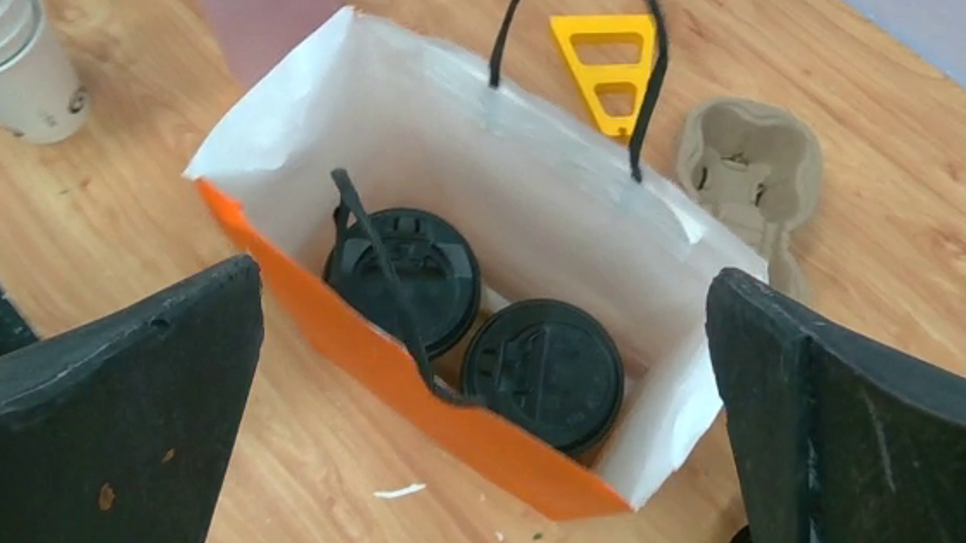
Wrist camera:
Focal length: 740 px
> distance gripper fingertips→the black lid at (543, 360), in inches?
Approximately 10.7 inches.
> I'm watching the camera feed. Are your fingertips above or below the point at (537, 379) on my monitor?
Above.
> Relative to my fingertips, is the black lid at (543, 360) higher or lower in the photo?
Lower.
